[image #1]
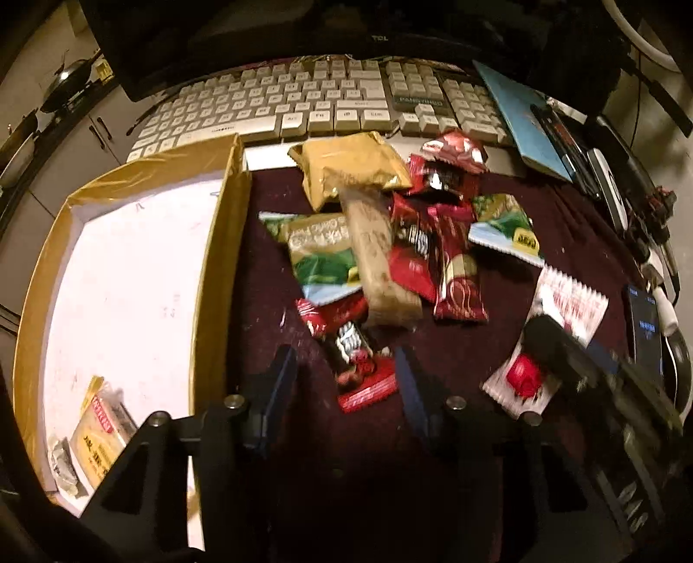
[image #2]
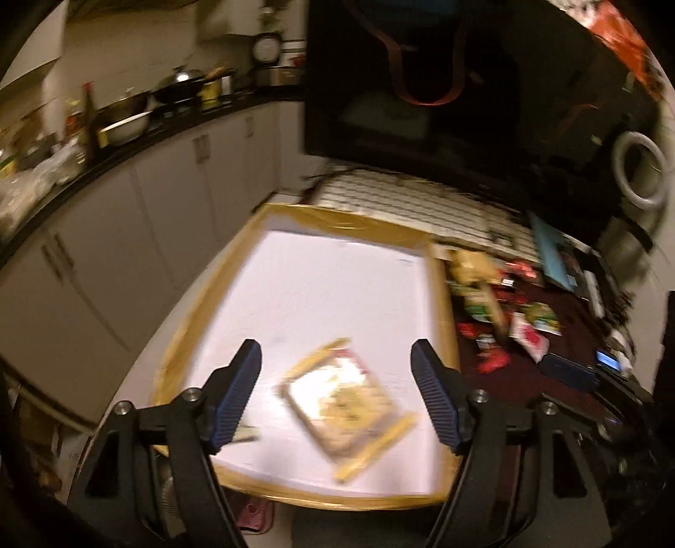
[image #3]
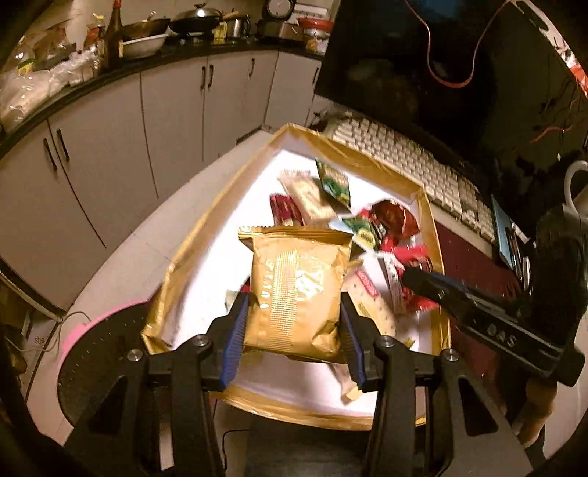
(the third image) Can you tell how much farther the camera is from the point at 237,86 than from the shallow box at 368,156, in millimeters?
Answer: 763 mm
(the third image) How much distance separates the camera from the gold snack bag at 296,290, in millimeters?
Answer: 103 mm
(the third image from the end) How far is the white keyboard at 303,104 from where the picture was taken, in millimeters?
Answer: 198 mm
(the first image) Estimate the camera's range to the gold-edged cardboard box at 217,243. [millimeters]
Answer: 126 mm
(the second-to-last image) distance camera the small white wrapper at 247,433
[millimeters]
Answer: 166 mm
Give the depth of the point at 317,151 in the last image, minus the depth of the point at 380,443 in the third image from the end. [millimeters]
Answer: 191 mm
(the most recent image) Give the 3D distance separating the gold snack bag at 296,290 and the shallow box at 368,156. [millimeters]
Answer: 264 mm
